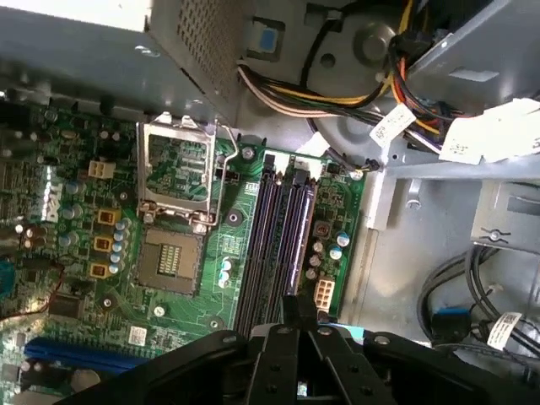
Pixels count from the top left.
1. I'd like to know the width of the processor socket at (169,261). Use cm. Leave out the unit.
4.0
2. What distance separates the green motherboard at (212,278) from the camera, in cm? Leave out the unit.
22.7
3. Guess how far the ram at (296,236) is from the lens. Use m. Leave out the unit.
0.217
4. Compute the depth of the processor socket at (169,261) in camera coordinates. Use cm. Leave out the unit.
22.5
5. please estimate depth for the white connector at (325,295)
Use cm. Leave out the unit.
21.8
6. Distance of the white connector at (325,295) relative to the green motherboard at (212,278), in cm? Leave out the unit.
7.6
